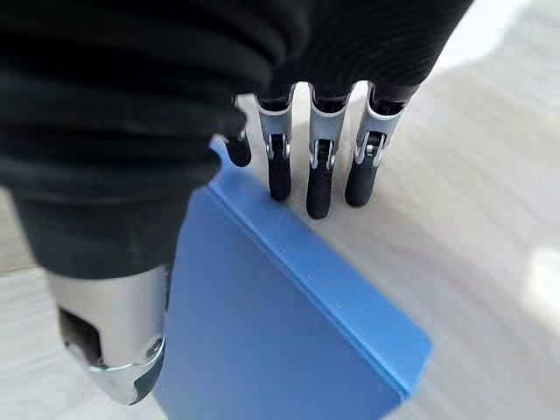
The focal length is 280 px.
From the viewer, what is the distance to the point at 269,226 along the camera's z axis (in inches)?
6.41

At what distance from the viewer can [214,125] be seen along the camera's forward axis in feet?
0.20

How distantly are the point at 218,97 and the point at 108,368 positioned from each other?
0.255 feet

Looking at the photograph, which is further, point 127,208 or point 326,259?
point 326,259

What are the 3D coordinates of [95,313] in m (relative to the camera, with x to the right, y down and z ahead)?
(-0.040, 0.021, 0.065)

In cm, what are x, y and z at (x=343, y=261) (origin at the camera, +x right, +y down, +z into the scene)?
(4.7, 2.3, 16.4)

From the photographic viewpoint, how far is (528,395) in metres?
0.14

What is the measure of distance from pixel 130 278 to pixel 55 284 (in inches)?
0.69

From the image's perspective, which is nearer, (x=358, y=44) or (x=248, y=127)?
(x=358, y=44)

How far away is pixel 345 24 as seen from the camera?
63 millimetres

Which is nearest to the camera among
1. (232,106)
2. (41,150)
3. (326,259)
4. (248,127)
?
(41,150)

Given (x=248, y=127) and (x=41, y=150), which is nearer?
(x=41, y=150)

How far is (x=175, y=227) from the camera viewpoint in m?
0.07

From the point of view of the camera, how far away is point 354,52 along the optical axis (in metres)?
0.07

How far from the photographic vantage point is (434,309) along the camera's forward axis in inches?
6.04

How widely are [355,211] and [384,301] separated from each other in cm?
5.4

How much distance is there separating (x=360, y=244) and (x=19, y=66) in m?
0.16

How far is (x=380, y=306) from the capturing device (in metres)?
0.15

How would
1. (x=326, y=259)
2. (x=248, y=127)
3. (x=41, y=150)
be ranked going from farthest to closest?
(x=248, y=127) > (x=326, y=259) > (x=41, y=150)

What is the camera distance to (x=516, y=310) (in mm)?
138

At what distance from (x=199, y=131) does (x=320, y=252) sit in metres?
0.12

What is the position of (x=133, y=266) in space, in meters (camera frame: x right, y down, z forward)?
(-0.029, 0.010, 0.061)
